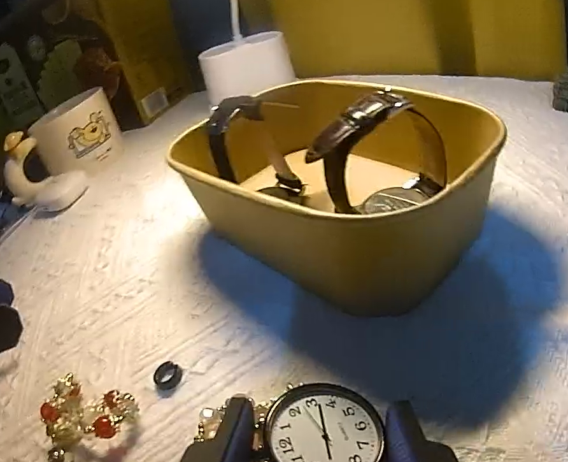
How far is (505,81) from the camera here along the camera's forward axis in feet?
1.136

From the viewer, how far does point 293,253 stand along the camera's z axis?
157mm

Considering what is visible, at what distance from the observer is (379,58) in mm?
414

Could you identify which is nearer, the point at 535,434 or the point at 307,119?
the point at 535,434

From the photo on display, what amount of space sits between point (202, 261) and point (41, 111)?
49.2 cm

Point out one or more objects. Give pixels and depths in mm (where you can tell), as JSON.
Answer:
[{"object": "tan box", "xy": [362, 275], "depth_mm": 139}, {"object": "black-strap watch", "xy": [222, 141], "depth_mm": 185}, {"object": "small black ring", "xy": [167, 374]}, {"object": "white-faced pocket watch", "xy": [325, 440], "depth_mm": 105}, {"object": "brown-strap watch", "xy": [344, 135], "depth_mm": 152}]

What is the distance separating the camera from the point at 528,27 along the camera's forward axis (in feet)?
0.996

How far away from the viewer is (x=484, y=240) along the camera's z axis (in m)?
0.173

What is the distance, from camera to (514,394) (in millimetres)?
110

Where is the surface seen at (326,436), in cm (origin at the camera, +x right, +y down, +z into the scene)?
(1.3, 6.2, 10.7)

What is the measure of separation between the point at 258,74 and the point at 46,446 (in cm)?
37.1

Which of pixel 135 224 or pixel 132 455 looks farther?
pixel 135 224

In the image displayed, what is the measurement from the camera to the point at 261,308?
176mm

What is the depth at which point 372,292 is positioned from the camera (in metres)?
0.145

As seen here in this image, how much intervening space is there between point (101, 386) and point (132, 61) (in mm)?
407

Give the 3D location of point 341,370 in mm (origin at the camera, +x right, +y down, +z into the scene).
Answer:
(22, 52, 140)

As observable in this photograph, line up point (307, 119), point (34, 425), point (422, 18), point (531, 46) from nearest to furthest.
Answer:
point (34, 425) < point (307, 119) < point (531, 46) < point (422, 18)

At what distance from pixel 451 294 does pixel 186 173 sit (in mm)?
133
